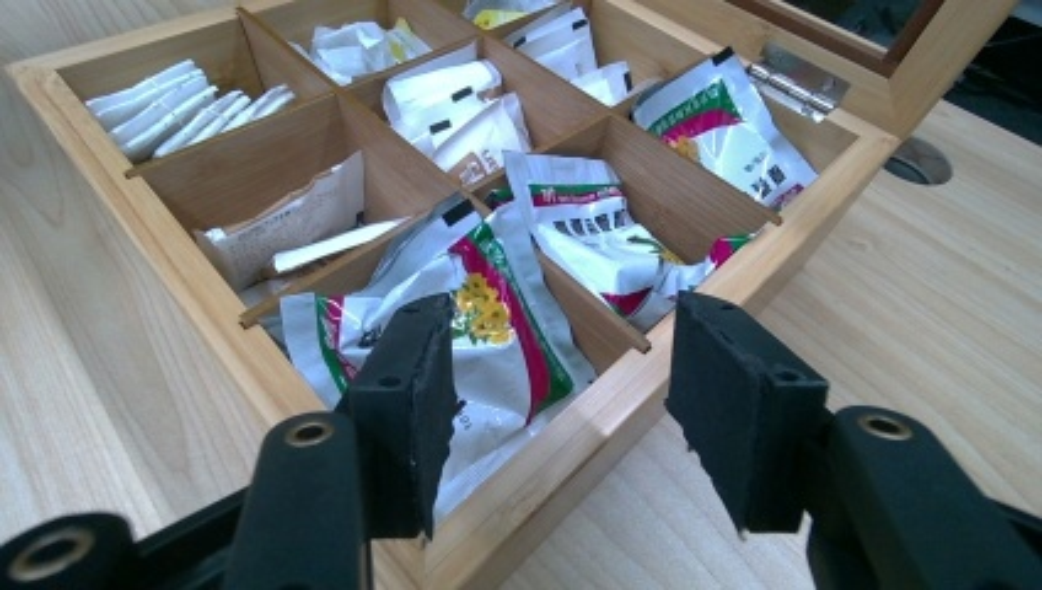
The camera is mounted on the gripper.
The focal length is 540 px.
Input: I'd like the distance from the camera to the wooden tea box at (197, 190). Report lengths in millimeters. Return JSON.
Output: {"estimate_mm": 173}
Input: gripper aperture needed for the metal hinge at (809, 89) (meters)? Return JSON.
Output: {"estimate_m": 0.019}
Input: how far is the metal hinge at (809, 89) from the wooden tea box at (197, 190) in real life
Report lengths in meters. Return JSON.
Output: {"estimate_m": 0.231}
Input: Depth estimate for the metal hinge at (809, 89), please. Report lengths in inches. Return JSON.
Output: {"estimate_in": 8.5}
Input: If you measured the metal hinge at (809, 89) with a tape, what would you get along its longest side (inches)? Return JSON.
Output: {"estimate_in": 1.4}
